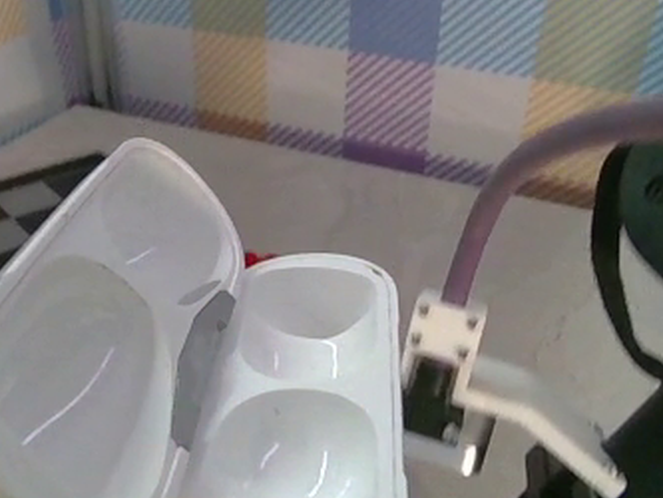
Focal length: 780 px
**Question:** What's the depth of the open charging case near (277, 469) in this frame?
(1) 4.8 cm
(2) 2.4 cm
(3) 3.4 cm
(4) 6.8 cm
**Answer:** 4

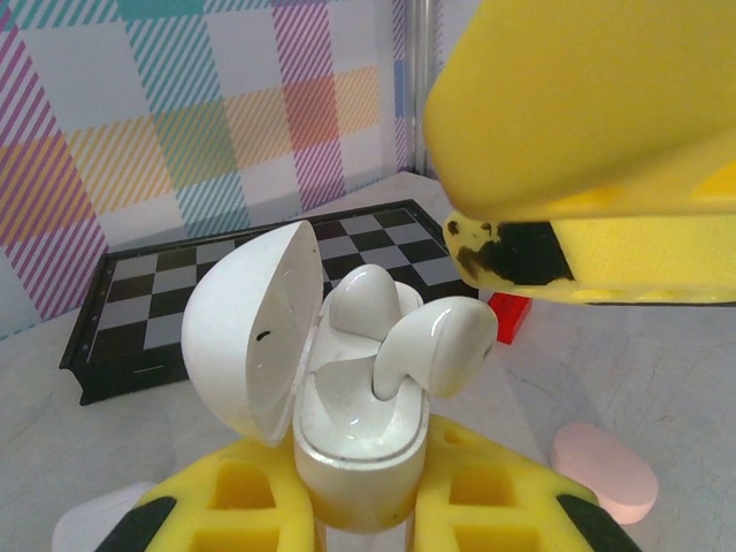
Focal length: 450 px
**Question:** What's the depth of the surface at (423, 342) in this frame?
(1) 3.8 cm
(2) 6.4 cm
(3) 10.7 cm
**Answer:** 2

